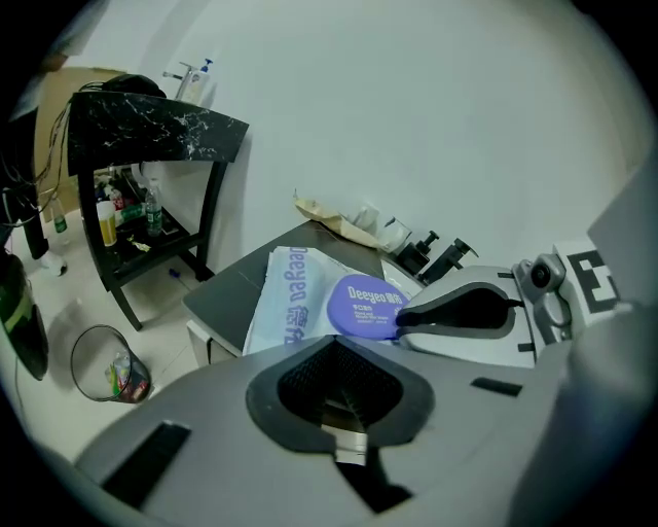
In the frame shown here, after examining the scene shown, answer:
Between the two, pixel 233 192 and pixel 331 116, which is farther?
pixel 233 192

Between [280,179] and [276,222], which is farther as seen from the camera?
[276,222]

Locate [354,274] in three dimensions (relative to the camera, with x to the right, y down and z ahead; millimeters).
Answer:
(24, 14, 162)

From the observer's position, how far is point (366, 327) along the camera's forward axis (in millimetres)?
113

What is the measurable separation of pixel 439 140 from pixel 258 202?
0.631m

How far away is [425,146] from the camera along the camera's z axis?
0.347 meters

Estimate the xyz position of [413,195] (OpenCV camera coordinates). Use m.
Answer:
(0.246, -0.199, 0.413)

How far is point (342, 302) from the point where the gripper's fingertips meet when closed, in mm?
24

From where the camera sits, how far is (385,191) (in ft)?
1.409

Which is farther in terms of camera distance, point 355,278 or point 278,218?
point 278,218

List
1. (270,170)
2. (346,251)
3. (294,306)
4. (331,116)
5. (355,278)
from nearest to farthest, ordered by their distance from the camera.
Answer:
1. (294,306)
2. (355,278)
3. (346,251)
4. (331,116)
5. (270,170)

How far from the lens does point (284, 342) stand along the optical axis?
8.1 cm

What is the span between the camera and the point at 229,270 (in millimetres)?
110

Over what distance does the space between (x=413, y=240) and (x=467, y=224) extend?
7.47 inches

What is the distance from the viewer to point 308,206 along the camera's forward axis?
27.6 centimetres

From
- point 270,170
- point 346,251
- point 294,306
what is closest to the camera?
point 294,306

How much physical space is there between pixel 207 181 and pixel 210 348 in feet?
2.257

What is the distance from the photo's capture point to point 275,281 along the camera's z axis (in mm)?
113

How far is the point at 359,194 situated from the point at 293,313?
0.440 m

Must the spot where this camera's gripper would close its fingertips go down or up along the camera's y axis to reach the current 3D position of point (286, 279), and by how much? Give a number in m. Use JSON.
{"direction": "up", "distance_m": 0.040}

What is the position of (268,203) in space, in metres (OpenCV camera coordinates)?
(-0.227, -0.210, 0.519)

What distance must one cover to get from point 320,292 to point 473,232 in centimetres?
56.8

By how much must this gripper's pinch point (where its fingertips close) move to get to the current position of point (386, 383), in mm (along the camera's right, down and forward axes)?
(16, 0, -54)

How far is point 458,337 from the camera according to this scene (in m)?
0.082

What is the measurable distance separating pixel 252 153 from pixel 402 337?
650mm

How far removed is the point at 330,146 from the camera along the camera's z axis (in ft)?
1.323

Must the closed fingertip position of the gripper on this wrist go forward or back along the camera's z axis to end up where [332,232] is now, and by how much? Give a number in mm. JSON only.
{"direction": "forward", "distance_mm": 202}
